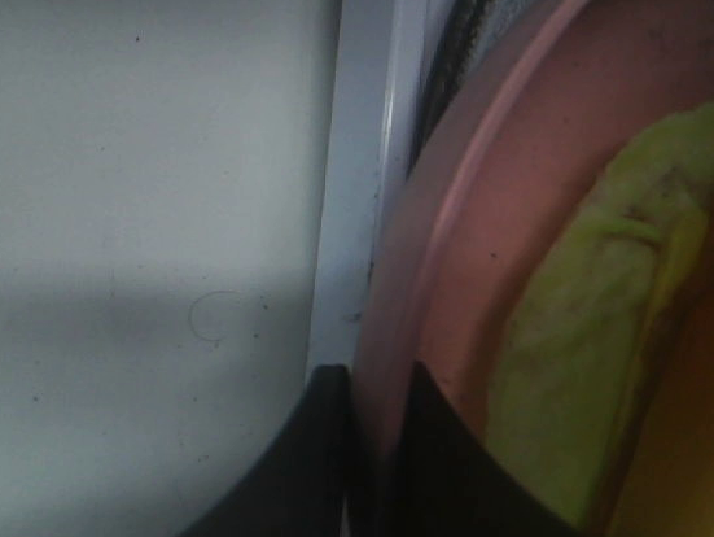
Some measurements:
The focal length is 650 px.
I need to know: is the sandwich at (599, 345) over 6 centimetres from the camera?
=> Yes.
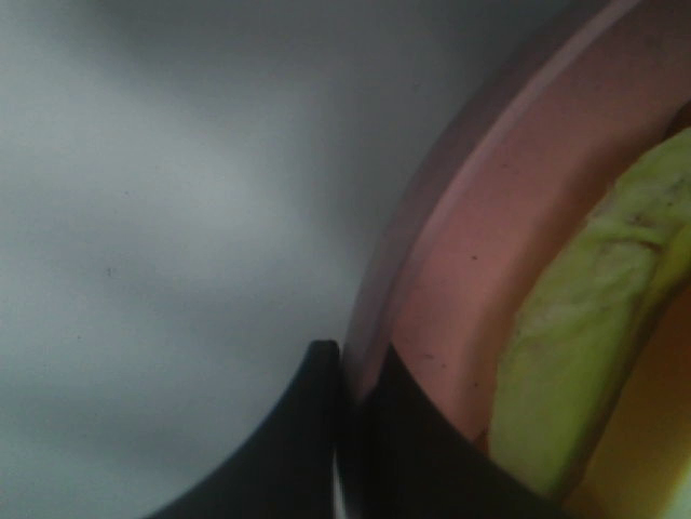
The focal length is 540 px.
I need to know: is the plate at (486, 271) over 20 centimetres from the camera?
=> No.
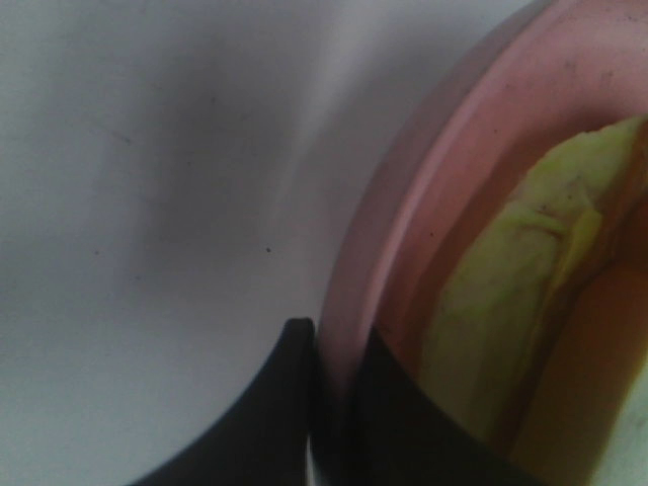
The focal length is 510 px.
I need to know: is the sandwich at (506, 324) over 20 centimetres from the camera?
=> No.
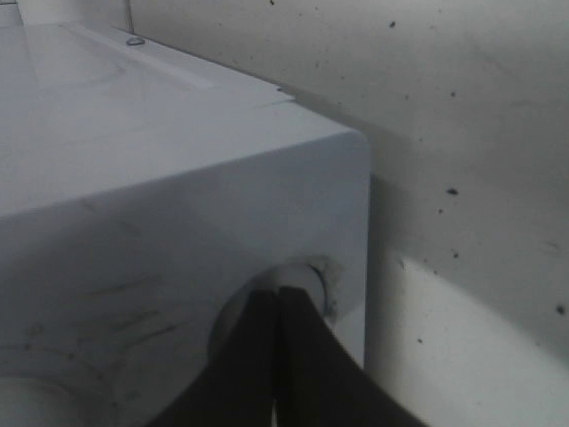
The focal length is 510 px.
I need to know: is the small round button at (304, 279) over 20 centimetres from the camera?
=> No.
